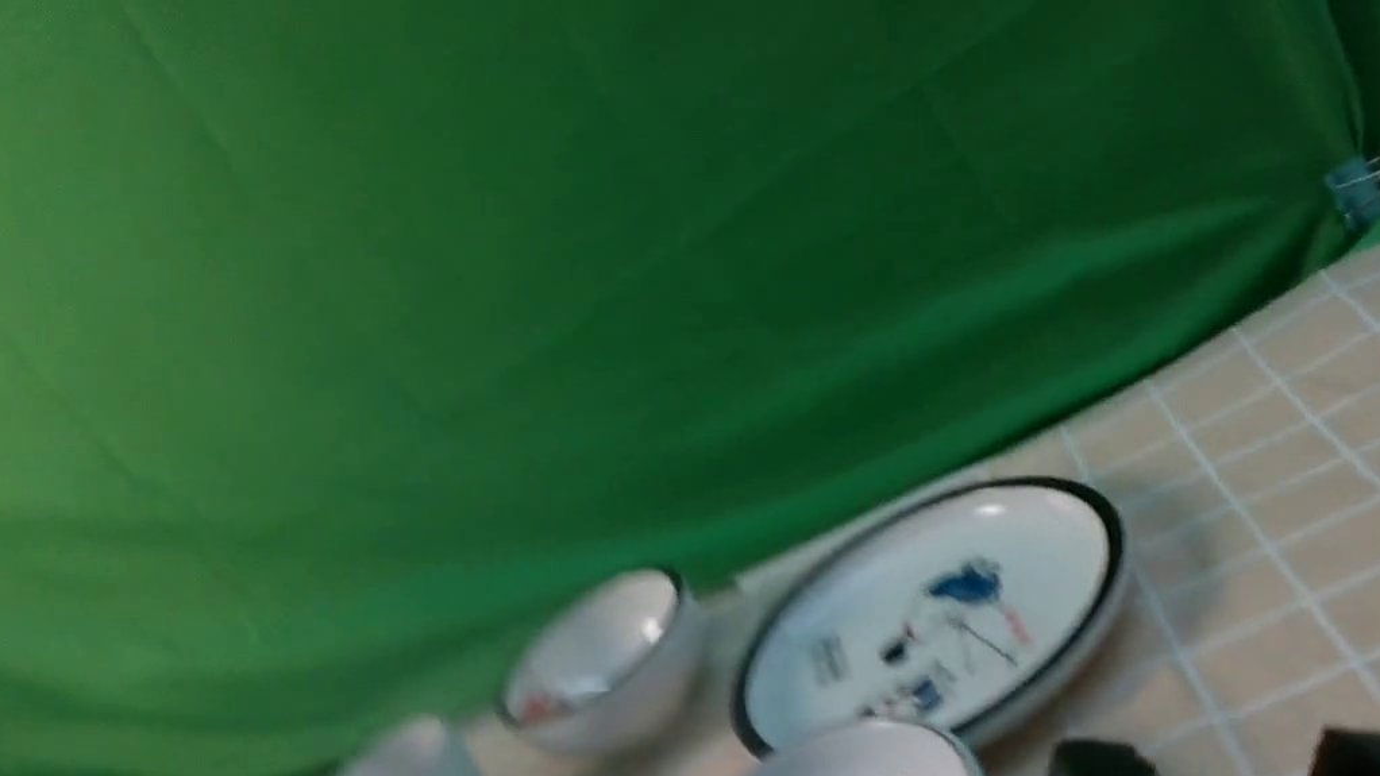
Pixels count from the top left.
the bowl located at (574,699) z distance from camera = 62.5 cm
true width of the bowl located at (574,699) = 10.3 cm
